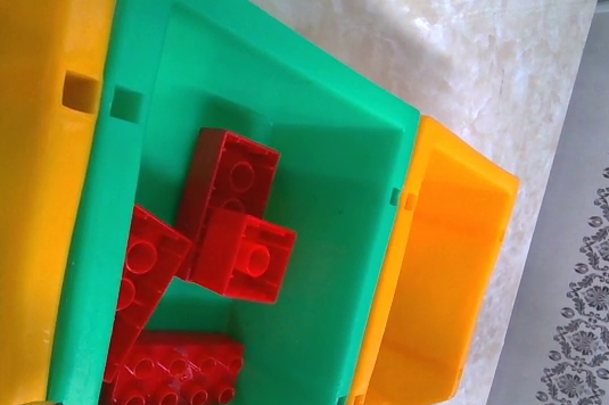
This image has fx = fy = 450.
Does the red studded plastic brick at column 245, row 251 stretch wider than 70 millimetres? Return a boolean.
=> False
